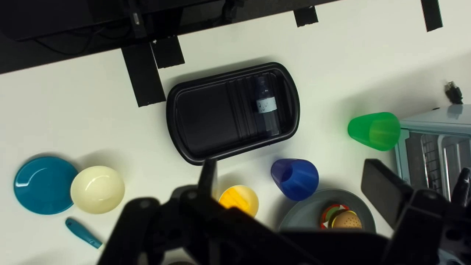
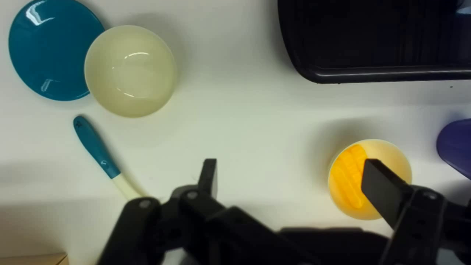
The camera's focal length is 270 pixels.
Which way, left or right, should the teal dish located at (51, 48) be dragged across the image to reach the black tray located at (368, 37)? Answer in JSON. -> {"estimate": "right"}
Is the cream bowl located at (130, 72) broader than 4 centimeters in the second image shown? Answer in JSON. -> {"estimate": true}
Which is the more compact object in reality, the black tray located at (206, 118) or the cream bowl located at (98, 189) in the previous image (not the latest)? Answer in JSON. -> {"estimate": "cream bowl"}
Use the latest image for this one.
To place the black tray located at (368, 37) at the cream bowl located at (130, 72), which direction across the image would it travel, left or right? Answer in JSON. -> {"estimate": "left"}
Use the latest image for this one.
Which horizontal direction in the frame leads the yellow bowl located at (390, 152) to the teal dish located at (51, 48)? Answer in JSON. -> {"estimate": "left"}
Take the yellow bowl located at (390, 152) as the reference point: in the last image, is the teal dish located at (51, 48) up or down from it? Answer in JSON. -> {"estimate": "up"}
